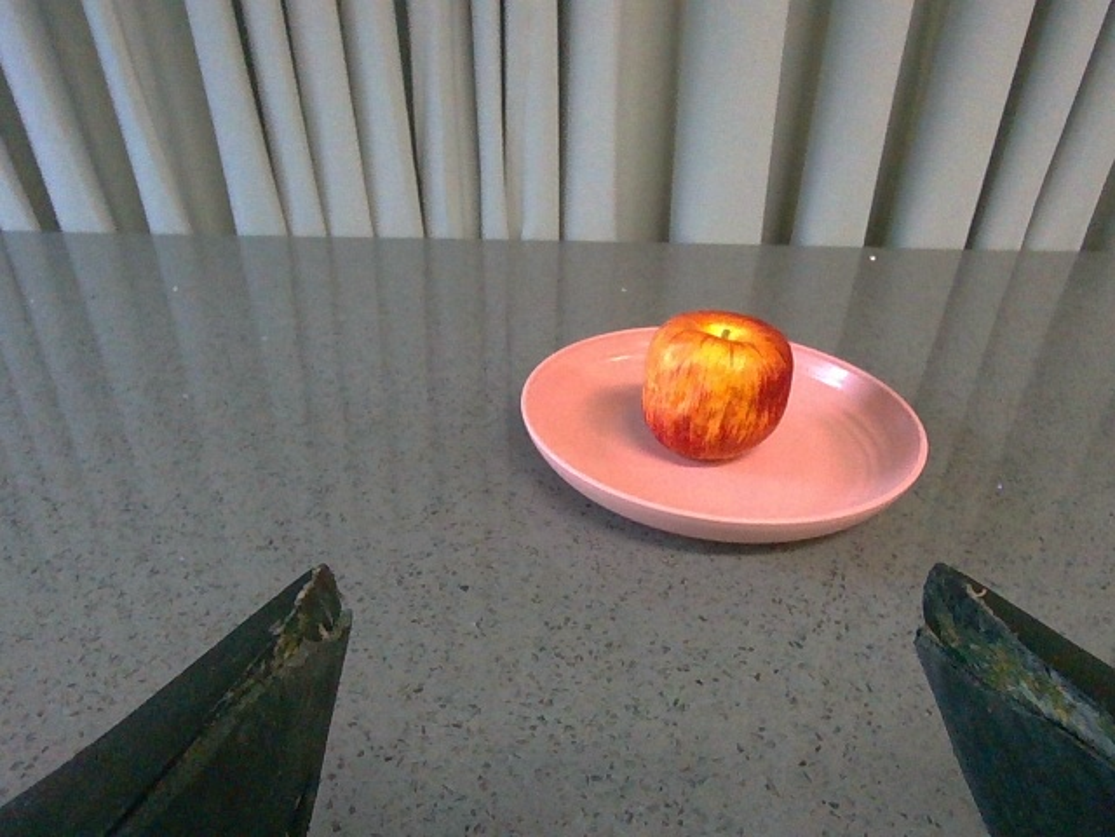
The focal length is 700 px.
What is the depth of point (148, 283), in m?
0.593
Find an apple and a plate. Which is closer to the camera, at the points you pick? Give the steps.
Apple: at (718, 379), depth ≈ 30.3 cm
Plate: at (845, 452), depth ≈ 34.9 cm
Comparison: 30.3 < 34.9
Answer: apple
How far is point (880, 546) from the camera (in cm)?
29.5
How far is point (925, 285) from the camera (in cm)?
62.1
